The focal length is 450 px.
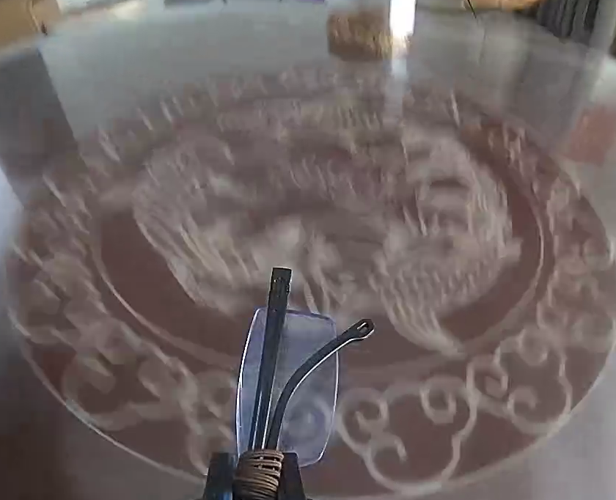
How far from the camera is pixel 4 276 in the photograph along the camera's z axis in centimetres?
20.6

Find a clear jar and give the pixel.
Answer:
[364,3]

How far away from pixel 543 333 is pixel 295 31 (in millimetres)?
368

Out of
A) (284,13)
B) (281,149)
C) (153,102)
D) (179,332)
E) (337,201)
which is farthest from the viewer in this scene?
(284,13)

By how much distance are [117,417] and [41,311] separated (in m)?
0.076

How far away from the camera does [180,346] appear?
0.177 meters

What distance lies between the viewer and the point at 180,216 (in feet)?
0.758

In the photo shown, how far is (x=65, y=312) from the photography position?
0.620 feet

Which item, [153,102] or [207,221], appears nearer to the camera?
[207,221]

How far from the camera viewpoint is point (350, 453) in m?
0.149

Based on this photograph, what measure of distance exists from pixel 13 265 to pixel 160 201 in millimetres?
91

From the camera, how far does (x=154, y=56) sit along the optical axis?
391mm

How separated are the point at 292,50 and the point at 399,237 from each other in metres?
0.244

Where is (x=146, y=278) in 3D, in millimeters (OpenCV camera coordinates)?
(-75, 12, 202)

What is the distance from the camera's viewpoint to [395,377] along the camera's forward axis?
170 mm

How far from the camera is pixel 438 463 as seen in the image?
14.6 centimetres

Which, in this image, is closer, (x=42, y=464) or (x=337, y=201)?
(x=42, y=464)

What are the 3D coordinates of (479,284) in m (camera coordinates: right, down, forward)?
(0.081, 0.013, 0.203)
